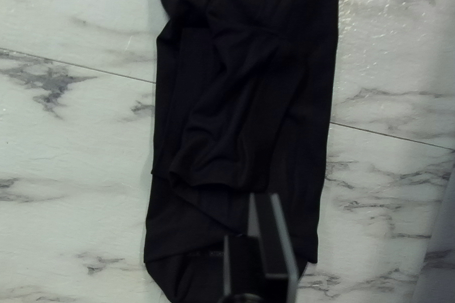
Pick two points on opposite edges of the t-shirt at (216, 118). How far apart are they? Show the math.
Real size ≈ 18.5 cm
Opposite edges: (155, 118), (329, 118)
Apparent size = 329 - 155 = 174 px
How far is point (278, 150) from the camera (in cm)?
54.1
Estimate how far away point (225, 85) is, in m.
0.497
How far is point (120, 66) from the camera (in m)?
0.523
